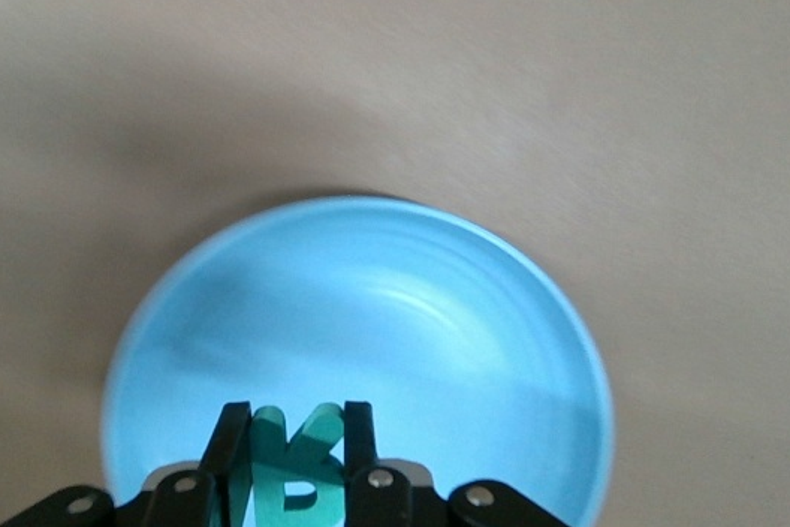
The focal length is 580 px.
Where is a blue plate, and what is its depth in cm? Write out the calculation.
Position in the image: (389, 304)
Opposite edges: (124, 340), (604, 373)
Size in the image = √((604 − 124)² + (373 − 340)²) = 481 px
Real size ≈ 18.2 cm
Depth = focal length × real size / size in the image = 580 × 18.2 / 481 = 21.9 cm
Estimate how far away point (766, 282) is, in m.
0.241
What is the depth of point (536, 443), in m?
0.243
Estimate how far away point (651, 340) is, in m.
0.245
